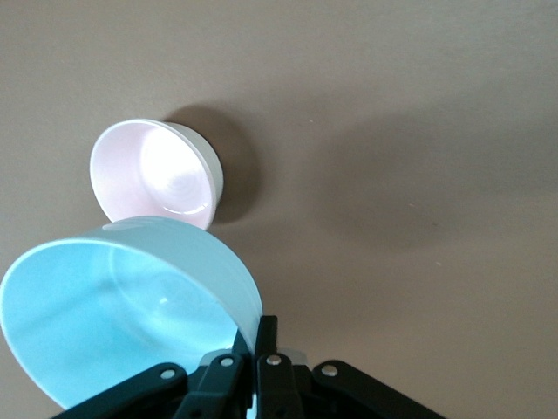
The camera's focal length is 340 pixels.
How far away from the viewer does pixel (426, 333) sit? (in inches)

Estimated at 13.2in.

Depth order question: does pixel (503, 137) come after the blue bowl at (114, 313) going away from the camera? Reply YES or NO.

YES

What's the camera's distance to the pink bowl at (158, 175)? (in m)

Looks like 0.319m.

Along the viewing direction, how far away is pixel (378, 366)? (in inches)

The depth is 14.4in.

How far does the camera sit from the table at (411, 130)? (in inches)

The table at (411, 130) sits about 10.6in away.

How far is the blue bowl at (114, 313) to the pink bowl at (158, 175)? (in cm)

Best guess: 16.2cm.

